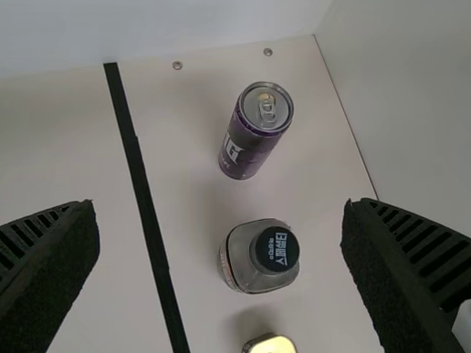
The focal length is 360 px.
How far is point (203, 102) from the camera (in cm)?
50.0
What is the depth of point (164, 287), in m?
0.424
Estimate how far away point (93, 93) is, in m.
0.473
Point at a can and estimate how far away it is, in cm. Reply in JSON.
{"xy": [262, 114], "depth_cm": 34.0}
